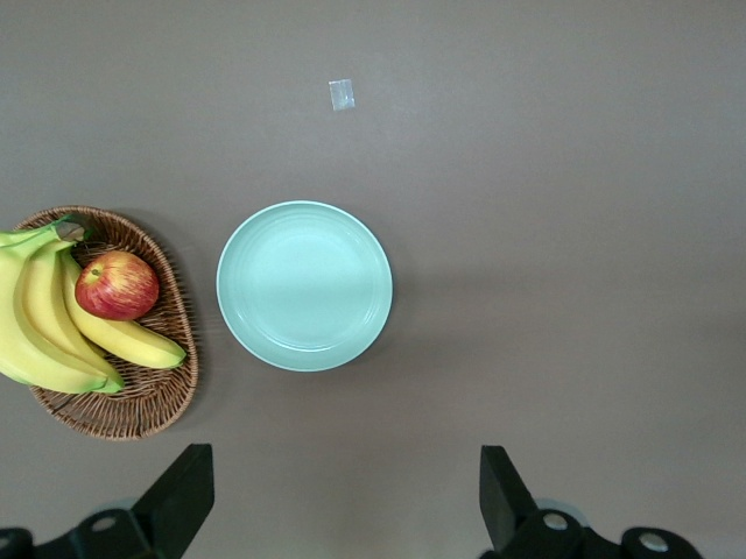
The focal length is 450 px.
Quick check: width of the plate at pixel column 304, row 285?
Approximately 19.9 cm
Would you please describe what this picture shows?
A wicker basket holding bananas and a red apple sits beside a round light turquoise plate on a plain grey surface, with two black gripper fingers at the bottom edge.
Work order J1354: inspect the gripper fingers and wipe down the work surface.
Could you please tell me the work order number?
J1354
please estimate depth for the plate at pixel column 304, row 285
Approximately 53.0 cm
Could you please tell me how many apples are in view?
One apple.
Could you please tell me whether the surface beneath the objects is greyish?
Yes, the surface is greyish.
